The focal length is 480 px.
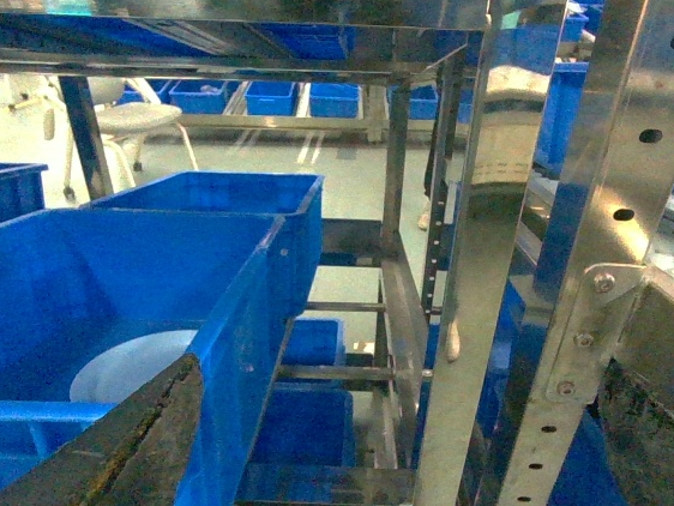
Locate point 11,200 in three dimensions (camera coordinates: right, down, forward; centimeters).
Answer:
(-71.3, -11.4, 108.2)

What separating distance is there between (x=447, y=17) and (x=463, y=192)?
0.093 metres

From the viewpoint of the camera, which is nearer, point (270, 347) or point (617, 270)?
point (617, 270)

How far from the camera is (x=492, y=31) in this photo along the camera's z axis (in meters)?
0.225

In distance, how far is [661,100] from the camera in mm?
245

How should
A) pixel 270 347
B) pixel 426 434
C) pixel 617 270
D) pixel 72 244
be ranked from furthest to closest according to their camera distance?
pixel 72 244 > pixel 270 347 > pixel 426 434 > pixel 617 270

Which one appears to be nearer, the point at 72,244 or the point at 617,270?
the point at 617,270

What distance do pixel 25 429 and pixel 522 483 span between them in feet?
1.227

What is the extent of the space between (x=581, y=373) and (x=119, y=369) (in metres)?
0.499

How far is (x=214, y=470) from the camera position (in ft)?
1.138

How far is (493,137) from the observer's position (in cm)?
25.3

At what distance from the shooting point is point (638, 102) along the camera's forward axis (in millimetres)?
246

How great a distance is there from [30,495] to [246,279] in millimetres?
376

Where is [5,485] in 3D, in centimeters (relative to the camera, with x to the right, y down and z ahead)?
(-18.3, 12.9, 26.9)

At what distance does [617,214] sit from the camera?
28.1 centimetres

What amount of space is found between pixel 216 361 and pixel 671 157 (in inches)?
12.28

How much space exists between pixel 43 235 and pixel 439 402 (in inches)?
22.06

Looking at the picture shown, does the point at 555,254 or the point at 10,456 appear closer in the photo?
the point at 10,456

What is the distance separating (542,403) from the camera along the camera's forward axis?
0.367m

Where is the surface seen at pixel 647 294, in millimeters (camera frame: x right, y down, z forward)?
(200, 27, 300)

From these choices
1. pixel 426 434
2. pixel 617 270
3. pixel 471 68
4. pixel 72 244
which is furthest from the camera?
pixel 72 244

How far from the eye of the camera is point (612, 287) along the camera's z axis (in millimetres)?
307

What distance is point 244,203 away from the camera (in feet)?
3.862
